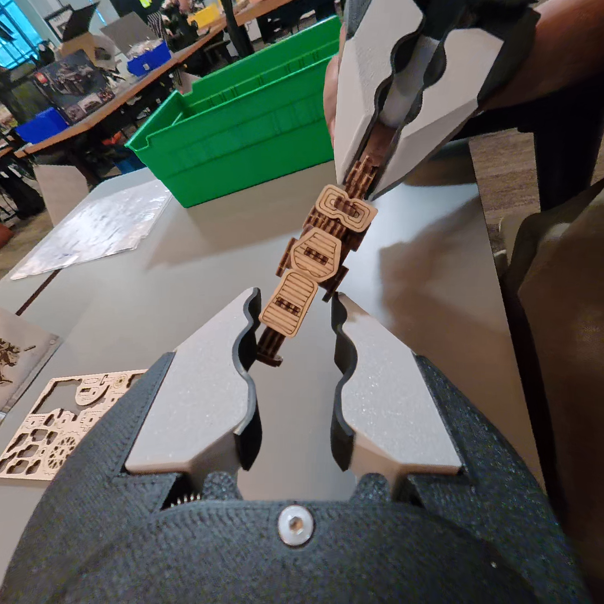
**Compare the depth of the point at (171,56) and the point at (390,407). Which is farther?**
The point at (171,56) is the more distant one.

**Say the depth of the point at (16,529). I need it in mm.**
I'd say 202 mm.

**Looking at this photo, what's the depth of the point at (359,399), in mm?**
The camera is 77 mm from the point at (359,399).

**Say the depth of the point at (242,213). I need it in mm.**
Approximately 394 mm.

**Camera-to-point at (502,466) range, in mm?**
61 mm, roughly.

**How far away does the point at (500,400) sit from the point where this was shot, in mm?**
About 157 mm.

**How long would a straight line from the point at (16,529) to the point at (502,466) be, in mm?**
About 311 mm, straight-line.

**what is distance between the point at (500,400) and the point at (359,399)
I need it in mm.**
Approximately 124 mm.

